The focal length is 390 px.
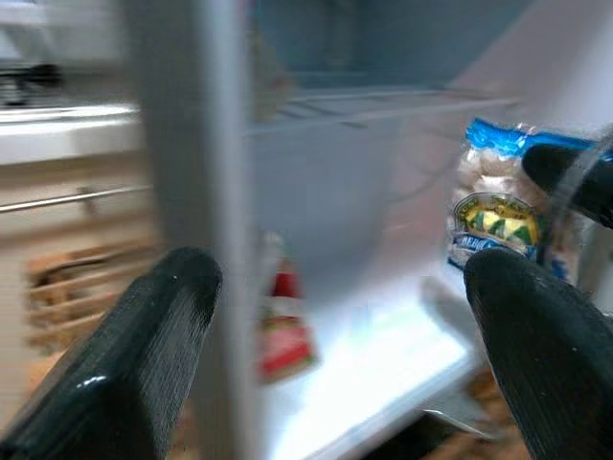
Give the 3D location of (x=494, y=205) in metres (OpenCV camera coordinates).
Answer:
(0.122, -0.017, 0.256)

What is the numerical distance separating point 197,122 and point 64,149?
1.378 ft

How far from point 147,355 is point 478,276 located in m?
0.075

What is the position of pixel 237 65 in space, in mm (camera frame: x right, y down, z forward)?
(-20, -46, 107)

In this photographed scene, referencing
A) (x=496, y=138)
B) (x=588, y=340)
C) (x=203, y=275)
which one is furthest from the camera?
(x=496, y=138)

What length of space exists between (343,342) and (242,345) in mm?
167

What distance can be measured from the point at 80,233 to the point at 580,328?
1.788 feet

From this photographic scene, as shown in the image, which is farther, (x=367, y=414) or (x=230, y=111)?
(x=367, y=414)

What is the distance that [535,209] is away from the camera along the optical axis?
0.235 m

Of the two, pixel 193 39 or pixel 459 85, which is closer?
pixel 193 39

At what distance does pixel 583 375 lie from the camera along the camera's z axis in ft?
0.197

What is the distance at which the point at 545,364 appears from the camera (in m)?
0.069

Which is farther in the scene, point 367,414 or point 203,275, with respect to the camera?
point 367,414

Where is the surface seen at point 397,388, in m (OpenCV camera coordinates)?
(0.062, 0.110, 0.271)

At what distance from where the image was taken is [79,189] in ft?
1.549

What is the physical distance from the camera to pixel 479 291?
0.307ft

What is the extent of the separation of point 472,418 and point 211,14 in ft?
1.035

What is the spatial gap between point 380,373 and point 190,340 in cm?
23.0

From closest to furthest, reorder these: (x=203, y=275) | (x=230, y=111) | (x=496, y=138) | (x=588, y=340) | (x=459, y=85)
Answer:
1. (x=588, y=340)
2. (x=203, y=275)
3. (x=230, y=111)
4. (x=496, y=138)
5. (x=459, y=85)

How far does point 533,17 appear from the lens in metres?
0.348

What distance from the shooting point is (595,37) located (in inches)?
12.37

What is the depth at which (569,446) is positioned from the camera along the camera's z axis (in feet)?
0.209

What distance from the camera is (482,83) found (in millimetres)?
400
